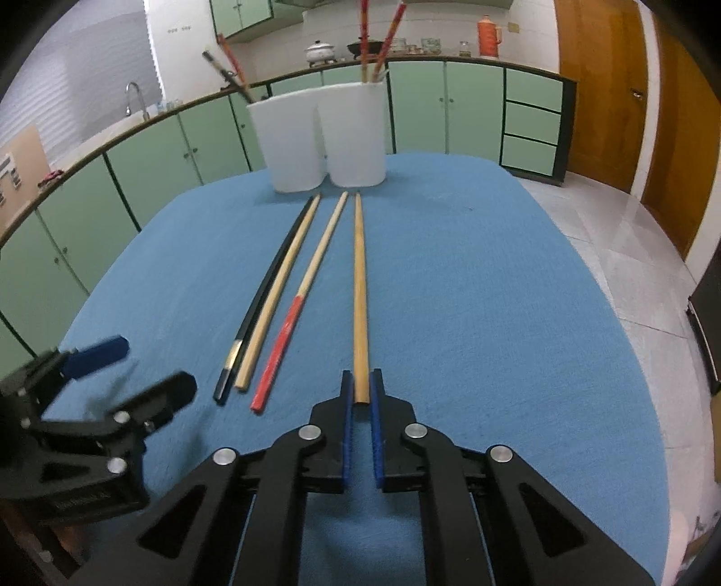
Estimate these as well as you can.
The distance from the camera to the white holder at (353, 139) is 25 cm.
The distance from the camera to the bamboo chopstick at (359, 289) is 17 cm.
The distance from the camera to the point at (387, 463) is 7 cm.
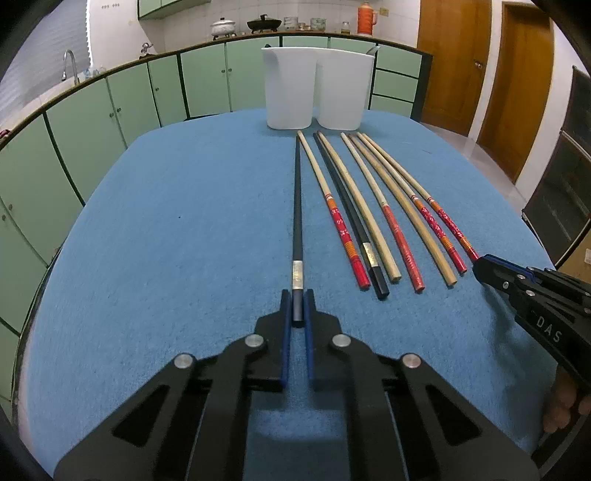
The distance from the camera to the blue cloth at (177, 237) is 16 cm.
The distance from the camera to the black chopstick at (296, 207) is 18 cm.
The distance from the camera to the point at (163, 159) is 25 cm.
